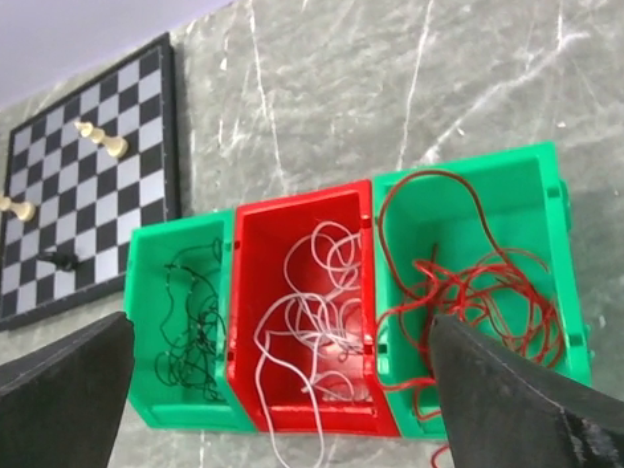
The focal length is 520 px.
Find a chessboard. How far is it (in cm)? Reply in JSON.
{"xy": [88, 195], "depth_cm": 63.4}
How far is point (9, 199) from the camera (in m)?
0.725
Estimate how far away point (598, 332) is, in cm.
34.8
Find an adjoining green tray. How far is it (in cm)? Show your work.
Location: (191, 241)
Endpoints: (173, 221), (193, 428)
Apparent size = sqrt((193 - 173)**2 + (428 - 221)**2) = 208 px
True size ~ 18.2 cm
Depth = focal length * true size / apparent size = 520 * 18.2 / 208 = 45.5 cm
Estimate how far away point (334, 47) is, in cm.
53.1
